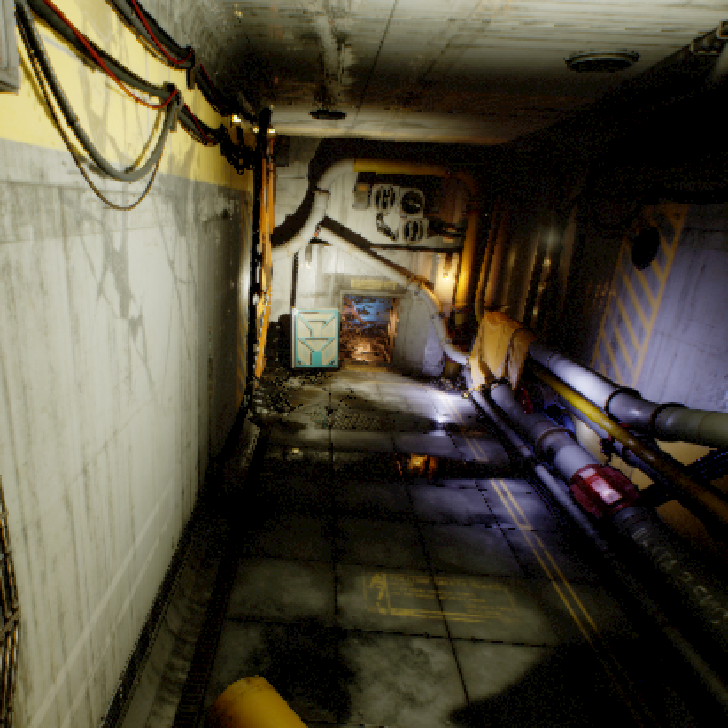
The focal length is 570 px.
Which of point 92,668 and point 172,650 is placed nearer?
point 92,668

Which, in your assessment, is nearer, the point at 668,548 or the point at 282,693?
the point at 282,693

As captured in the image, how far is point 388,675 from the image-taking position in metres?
6.49

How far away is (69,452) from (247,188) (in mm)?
9043

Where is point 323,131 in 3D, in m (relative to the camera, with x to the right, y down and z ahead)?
(-1.29, -6.44, 16.91)

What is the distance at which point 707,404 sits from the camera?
1023 cm

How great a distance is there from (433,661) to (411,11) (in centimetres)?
743

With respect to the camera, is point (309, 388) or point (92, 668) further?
point (309, 388)

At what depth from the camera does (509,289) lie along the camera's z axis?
19978mm

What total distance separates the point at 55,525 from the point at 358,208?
1639cm

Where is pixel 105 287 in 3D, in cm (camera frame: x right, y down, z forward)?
(-195, -56, 411)

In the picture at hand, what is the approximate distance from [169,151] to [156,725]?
5862 millimetres

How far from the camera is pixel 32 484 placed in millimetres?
3038

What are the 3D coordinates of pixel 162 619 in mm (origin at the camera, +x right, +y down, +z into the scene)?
(-2434, 3077, 6253)

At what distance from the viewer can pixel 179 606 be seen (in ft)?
22.5

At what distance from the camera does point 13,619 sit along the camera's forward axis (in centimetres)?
275

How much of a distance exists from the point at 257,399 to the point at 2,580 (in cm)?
1261

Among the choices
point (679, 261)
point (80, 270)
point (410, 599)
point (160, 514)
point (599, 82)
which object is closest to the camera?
point (80, 270)

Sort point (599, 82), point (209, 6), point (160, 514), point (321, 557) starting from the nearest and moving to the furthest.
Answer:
point (160, 514), point (209, 6), point (321, 557), point (599, 82)

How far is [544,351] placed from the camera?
1413 centimetres

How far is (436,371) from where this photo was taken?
20051 millimetres

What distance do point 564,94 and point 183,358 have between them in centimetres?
804

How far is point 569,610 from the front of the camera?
824 cm
